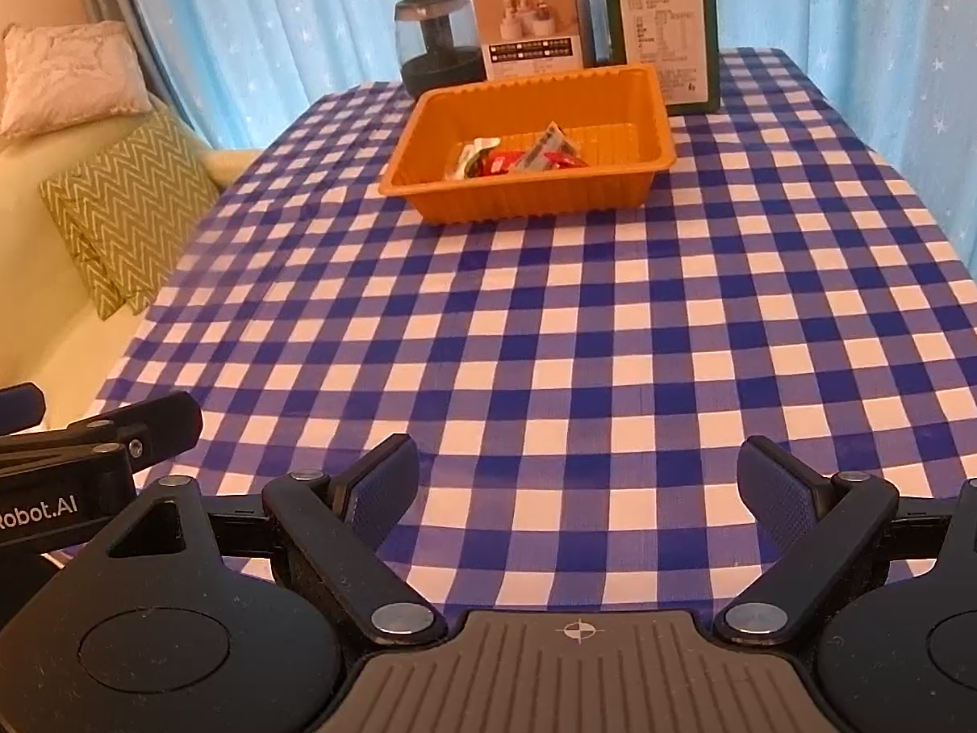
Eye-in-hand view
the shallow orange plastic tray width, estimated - 10.9 inches
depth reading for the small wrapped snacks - 24.1 inches
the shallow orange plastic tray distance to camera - 22.1 inches
